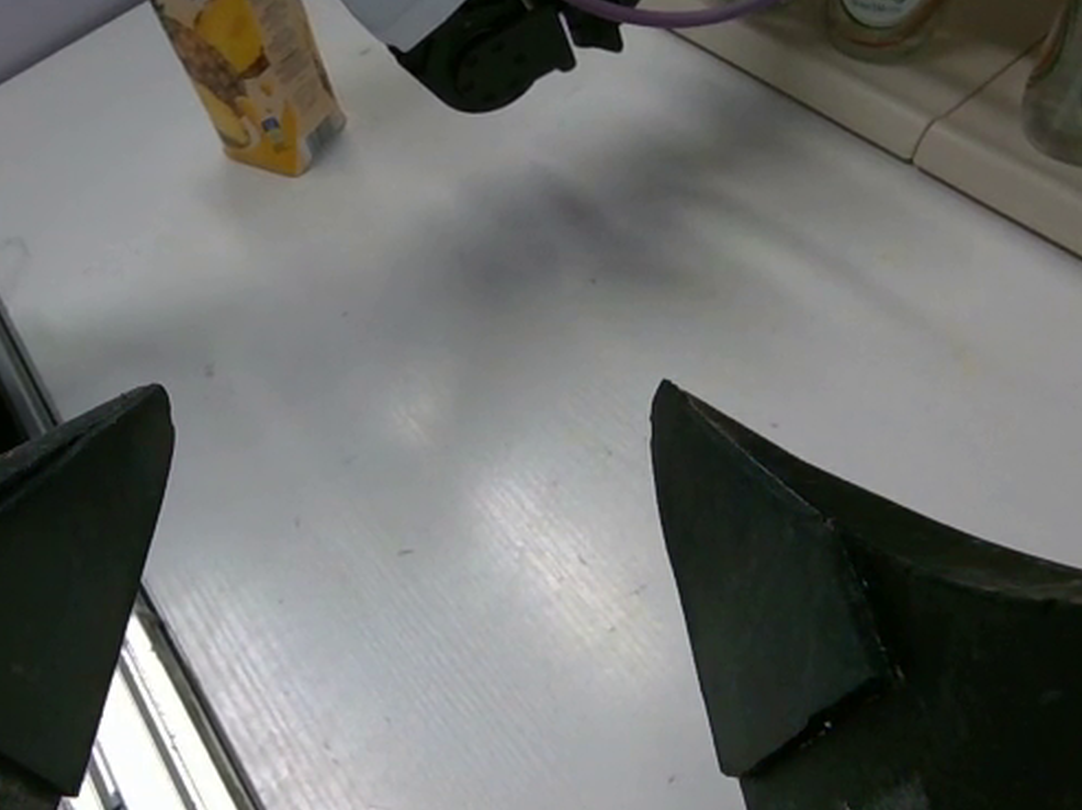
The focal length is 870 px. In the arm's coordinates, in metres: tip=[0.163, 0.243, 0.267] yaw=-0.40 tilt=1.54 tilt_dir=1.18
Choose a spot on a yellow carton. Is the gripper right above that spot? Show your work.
Yellow carton: at (233, 20)
Where the gripper would land: (558, 730)
Error right in the image ~ -0.143 m
Error up in the image ~ 0.344 m
Image right, in the arm's axes = (cos(yaw), sin(yaw)) = (cos(-0.40), sin(-0.40)) = (0.921, -0.389)
Image up, in the arm's axes = (-sin(yaw), cos(yaw)) = (0.389, 0.921)
Move = error right * image right + error up * image up = -0.143 * (0.921, -0.389) + 0.344 * (0.389, 0.921) = (0.002, 0.372) m
Goal = tip + move = (0.163, 0.243) + (0.002, 0.372) = (0.165, 0.615) m
Distance to move = sqrt(0.002**2 + 0.372**2) = 0.372 m
Lined up (within 0.02 m)? 0.372 >= 0.02, so no
